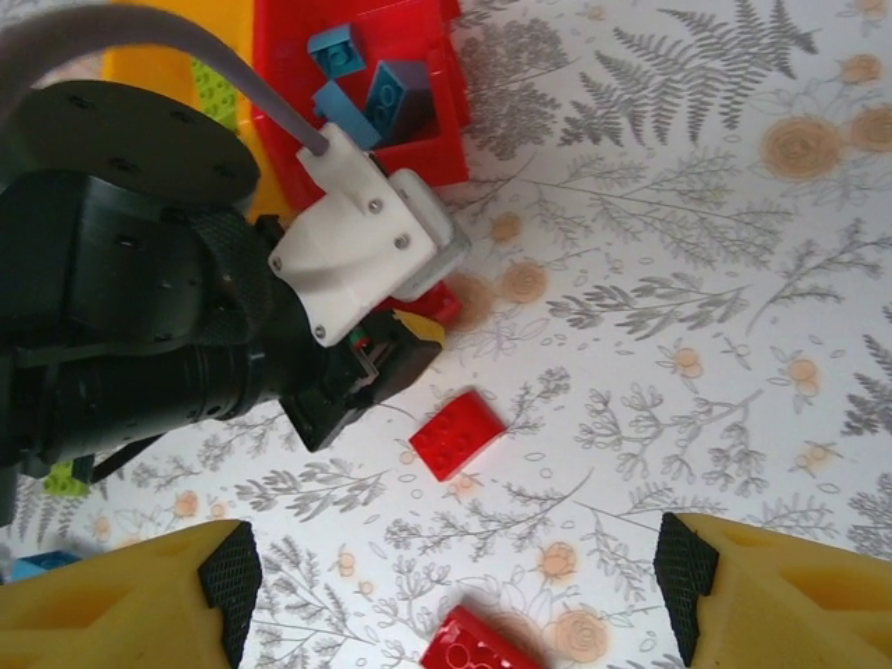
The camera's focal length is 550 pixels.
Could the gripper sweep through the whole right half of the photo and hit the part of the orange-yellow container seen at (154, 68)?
no
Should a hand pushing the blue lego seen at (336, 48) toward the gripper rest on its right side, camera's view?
no
